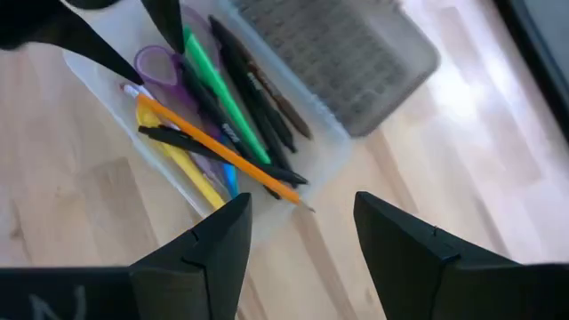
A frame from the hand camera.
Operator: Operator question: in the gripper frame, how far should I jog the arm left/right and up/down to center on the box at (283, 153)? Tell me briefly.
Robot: Go 11 millimetres to the left and 32 millimetres down.
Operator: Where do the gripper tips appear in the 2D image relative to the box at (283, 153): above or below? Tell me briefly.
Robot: The gripper tips appear below the box at (283, 153) in the 2D image.
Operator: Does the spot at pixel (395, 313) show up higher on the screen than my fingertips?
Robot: No.
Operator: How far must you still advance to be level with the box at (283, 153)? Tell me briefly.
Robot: Close to 154 millimetres.
